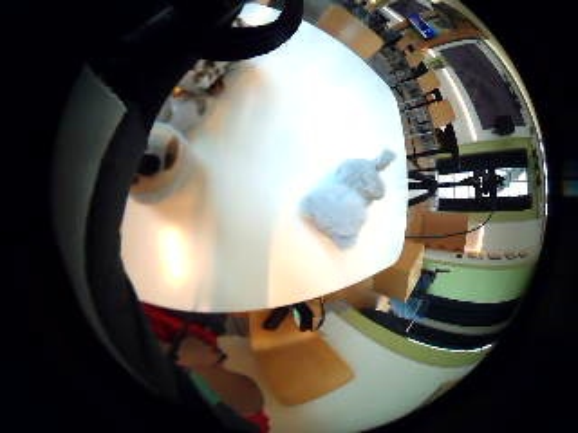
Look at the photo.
[request] Estimate the distance between the camera and the spot at 237,181. In cm, please.
[reply] 17.6 cm
[request] How far is the spot at 275,172 from where the picture was taken (cm)?
[reply] 19.2 cm
[request] From the camera, how far is the spot at 286,145 (cm)?
[reply] 19.9 cm
[request] What's the depth of the spot at 286,168 in this frame (cm)?
[reply] 19.8 cm
[request] What distance is the spot at 293,154 from the camera at (cm)?
[reply] 20.3 cm
[request] How far off is the spot at 293,154 from the spot at 248,170 (cm)?
[reply] 7.4 cm
